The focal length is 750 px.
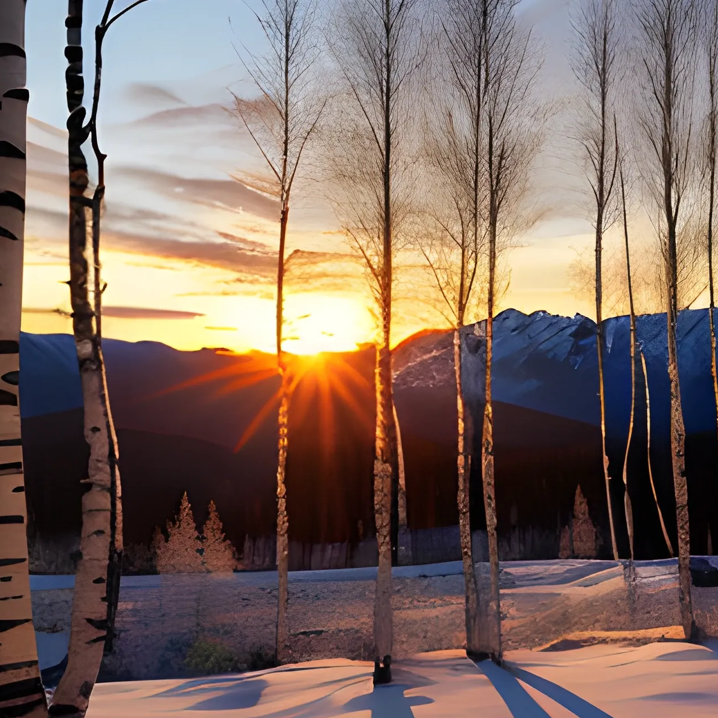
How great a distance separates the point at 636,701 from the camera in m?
5.08

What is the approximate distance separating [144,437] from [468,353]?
41.0ft

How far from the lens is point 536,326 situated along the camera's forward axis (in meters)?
36.1

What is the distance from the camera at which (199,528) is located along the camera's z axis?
22359 mm

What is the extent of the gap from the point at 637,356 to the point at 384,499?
24477 millimetres

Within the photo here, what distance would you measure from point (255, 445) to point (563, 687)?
2080 centimetres

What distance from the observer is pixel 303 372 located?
28.8 m

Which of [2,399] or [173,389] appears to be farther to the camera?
[173,389]

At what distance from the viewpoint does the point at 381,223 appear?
987 cm

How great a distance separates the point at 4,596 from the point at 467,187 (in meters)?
9.33

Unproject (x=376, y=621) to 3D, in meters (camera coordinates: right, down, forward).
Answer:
(0.21, 3.07, 9.03)

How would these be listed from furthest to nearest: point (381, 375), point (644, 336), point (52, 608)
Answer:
point (644, 336)
point (52, 608)
point (381, 375)

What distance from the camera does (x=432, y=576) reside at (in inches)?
866

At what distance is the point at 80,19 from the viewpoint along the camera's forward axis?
14.9ft

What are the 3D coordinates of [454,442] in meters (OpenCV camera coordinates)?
(3.50, 3.04, 27.50)

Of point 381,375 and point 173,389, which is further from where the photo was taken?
point 173,389

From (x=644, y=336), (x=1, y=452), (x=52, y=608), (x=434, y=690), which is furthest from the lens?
(x=644, y=336)

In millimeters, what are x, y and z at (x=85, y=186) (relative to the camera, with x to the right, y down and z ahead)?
(-1736, -1099, 4733)

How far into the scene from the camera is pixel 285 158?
12.3 metres

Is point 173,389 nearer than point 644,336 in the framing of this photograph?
Yes

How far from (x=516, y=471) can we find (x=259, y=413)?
32.2 feet

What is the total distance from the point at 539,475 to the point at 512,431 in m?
2.63

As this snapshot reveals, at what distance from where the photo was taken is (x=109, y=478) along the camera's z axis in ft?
14.5
